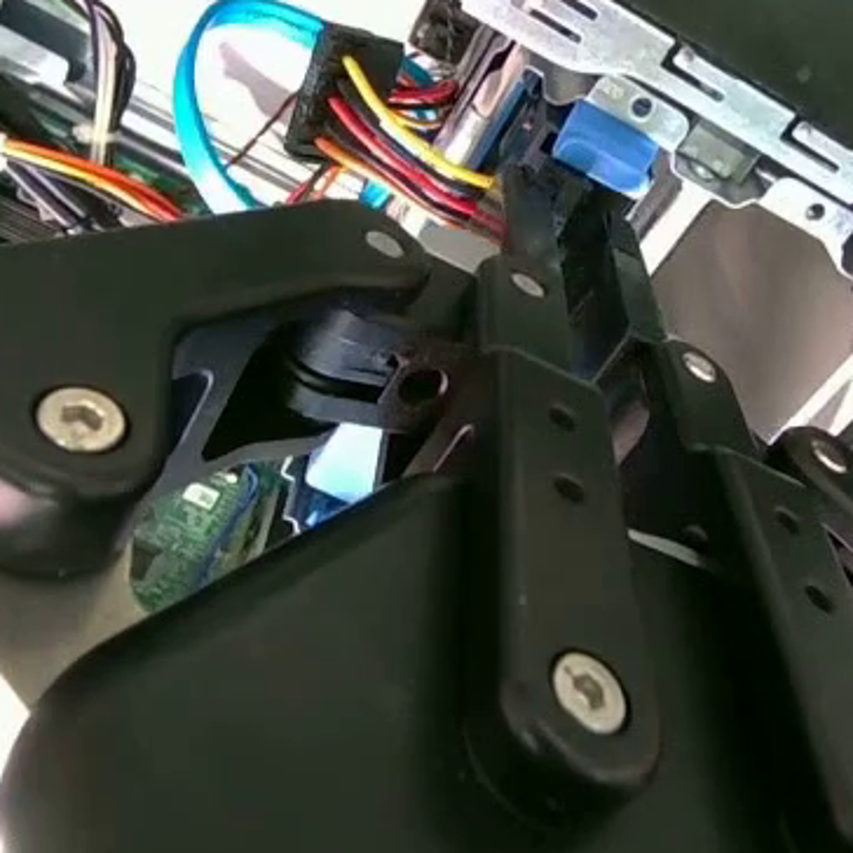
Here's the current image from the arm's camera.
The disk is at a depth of 153 millimetres.
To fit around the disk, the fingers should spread 11 millimetres.
